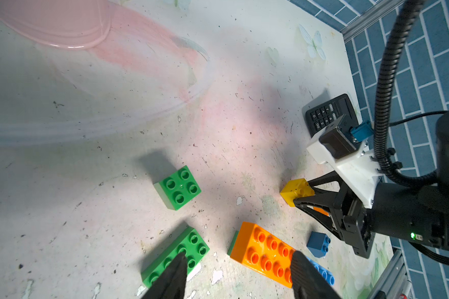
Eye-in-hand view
To be centred horizontally in the shot, must the black calculator at <328, 112> move to the right or to the left? Left
From the camera's view, to reach the green square plastic brick at <178, 188>, which way must the black calculator at <328, 112> travel horizontally? Left
The black calculator at <328, 112> stays where it is. Does the green oblong plastic brick at <179, 247> need to be moved left or right to reach it? Right
